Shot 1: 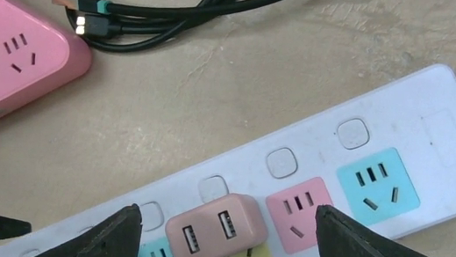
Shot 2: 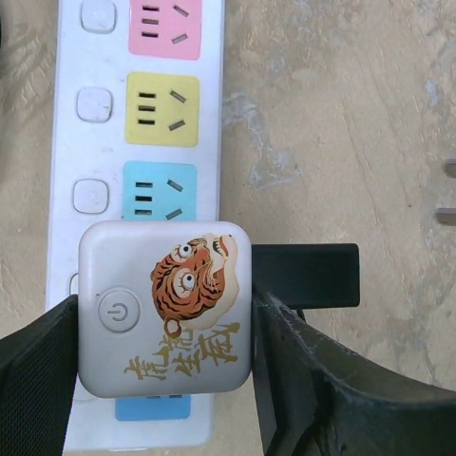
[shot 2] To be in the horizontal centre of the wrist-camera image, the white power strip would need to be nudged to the right.
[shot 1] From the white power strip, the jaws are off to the left as seen in the photo.
